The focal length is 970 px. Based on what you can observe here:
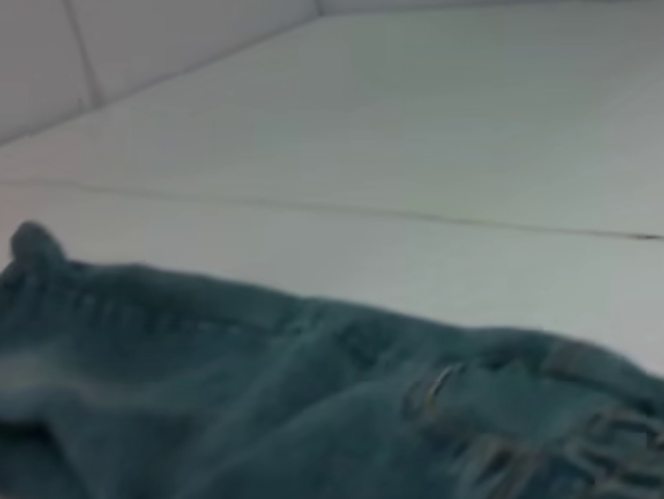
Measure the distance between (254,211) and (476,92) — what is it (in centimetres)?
27.6

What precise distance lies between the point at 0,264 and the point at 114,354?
0.24 metres

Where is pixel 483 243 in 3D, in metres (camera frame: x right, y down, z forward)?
(0.082, -0.003, 0.527)

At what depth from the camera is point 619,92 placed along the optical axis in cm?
74.5

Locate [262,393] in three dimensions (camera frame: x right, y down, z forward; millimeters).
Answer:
(-26, 54, 374)

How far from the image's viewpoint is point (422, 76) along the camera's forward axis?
0.93 m

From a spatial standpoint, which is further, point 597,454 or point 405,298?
point 405,298

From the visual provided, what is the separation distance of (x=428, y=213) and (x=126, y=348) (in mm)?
210

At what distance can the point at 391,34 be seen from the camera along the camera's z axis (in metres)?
1.15

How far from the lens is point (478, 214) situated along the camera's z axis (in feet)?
1.87

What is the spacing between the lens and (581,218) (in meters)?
0.53

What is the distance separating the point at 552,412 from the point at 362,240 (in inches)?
11.53

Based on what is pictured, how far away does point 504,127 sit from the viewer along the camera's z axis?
0.72m

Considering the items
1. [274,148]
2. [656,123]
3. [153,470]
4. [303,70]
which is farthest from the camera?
[303,70]

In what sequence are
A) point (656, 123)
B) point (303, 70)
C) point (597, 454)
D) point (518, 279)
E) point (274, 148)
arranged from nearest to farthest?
point (597, 454) → point (518, 279) → point (656, 123) → point (274, 148) → point (303, 70)

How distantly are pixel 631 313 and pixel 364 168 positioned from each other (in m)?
0.31

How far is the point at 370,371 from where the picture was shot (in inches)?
14.91

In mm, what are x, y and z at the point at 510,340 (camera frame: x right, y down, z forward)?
(63, 32, 344)

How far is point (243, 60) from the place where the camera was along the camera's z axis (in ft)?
3.87

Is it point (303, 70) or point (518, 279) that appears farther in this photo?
point (303, 70)

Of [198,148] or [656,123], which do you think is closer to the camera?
[656,123]

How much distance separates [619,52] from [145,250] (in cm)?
47.9

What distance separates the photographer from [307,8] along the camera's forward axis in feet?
4.27
